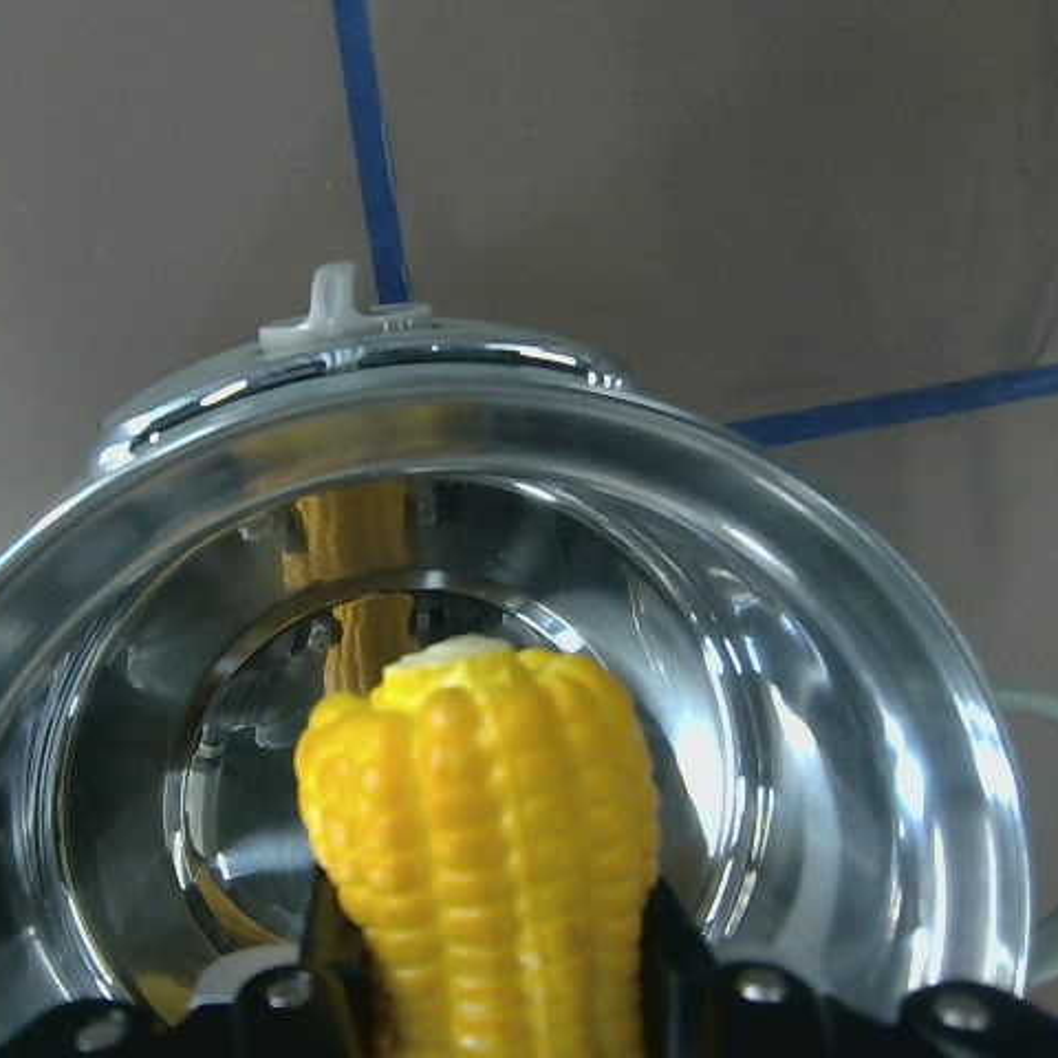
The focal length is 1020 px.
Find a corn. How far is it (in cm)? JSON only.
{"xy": [477, 799], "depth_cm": 12.5}
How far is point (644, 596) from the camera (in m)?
0.266
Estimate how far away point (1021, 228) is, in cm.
33.0
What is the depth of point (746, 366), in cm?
32.7
